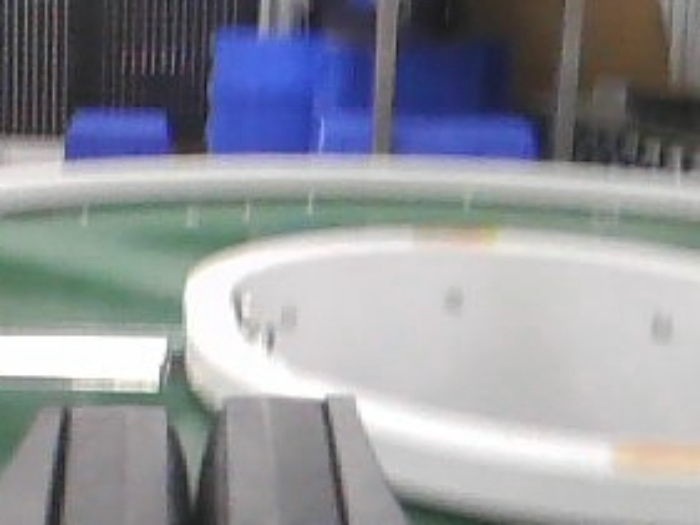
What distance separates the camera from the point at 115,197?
1623 mm

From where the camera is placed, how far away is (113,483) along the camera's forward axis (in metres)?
0.11

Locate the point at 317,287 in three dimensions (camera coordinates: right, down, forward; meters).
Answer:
(-0.031, 0.024, 1.190)

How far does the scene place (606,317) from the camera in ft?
4.10

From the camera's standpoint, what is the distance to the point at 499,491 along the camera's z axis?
71.6 cm

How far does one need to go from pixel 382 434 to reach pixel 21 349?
35.3 cm

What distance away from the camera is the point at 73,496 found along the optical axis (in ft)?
0.34

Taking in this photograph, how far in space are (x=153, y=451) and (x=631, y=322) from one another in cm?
116.1

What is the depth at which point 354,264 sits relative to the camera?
1.23 meters

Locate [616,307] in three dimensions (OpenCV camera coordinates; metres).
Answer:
(0.254, 0.042, 1.244)

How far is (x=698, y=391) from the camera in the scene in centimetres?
117.4

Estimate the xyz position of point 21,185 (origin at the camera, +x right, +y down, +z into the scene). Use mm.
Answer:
(-417, -97, 1531)

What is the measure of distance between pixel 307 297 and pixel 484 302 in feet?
0.65

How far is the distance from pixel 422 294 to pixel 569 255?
0.491 ft

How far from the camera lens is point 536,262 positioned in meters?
1.27

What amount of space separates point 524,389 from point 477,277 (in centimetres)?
11.8

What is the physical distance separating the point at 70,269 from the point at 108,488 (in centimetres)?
114.6

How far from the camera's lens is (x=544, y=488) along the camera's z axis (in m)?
0.71
